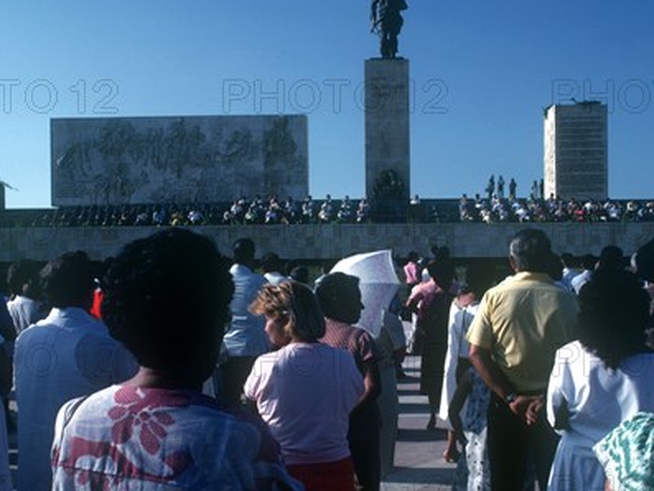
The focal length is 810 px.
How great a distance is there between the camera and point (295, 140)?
3210cm

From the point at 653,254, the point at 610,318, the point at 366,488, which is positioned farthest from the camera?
the point at 653,254

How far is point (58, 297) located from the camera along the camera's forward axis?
339cm

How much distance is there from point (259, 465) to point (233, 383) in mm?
4588

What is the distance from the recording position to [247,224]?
27.5 meters

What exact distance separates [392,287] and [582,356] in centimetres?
202

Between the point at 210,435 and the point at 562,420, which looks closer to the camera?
the point at 210,435

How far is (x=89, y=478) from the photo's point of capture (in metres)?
1.62

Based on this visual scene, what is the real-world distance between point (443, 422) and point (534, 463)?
3.43 metres

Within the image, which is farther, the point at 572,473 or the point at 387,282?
the point at 387,282

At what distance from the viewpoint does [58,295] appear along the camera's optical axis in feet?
11.1

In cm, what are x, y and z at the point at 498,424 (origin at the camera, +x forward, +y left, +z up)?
(358, -77, -80)

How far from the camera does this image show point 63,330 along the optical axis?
10.8 feet

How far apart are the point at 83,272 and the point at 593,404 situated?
6.96 feet

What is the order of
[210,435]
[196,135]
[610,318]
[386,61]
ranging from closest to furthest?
[210,435]
[610,318]
[386,61]
[196,135]

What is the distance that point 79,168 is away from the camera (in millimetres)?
33529

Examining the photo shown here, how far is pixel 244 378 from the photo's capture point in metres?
6.09

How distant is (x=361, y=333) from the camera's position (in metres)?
3.56

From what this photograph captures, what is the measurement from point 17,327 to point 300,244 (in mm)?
20140

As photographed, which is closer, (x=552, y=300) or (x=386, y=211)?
(x=552, y=300)

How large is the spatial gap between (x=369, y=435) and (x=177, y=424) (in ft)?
6.92

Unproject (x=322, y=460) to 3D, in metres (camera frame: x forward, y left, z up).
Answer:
(2.94, 0.02, -0.78)

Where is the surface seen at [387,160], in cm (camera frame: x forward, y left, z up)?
(2626, -198, 274)
